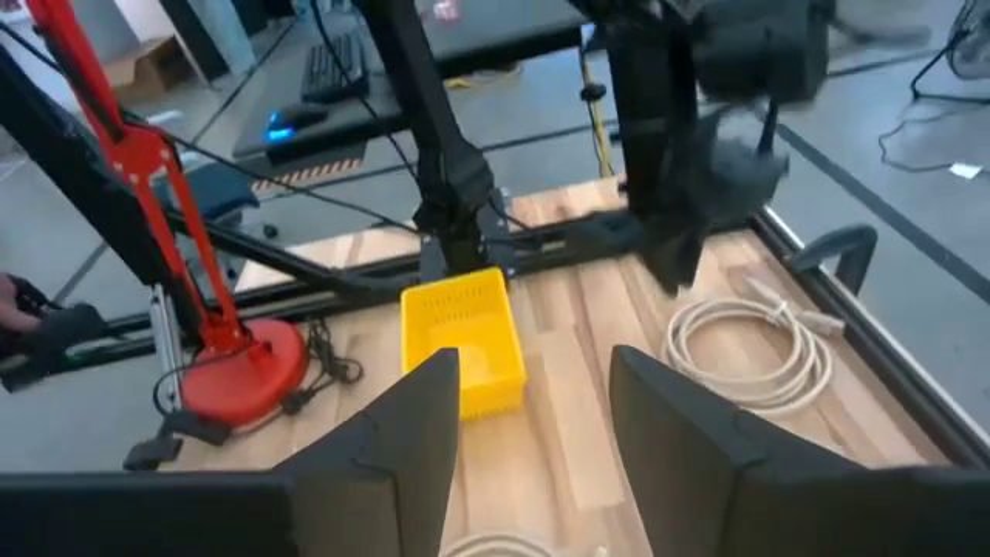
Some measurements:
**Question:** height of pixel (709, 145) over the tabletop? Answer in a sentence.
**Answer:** It's 9.4 inches up.

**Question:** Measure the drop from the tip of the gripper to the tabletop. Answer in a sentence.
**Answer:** I'd estimate 13.5 inches.

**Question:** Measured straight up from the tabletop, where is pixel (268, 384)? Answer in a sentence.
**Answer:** It's 1.3 inches up.

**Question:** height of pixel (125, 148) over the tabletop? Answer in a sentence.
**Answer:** Its height is 11.9 inches.

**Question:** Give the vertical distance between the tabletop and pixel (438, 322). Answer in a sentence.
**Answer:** It's 0.9 inches up.

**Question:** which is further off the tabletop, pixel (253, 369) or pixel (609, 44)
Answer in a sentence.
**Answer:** Pixel (609, 44) is higher.

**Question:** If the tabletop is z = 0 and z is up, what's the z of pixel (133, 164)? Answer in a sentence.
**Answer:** It's 11.4 inches up.

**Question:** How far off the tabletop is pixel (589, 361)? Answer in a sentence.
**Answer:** Its height is 0.0 inches.

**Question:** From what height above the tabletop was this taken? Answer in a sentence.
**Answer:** The camera is at 17.0 inches.

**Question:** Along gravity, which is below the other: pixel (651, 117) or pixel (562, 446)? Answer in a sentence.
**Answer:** It's pixel (562, 446).

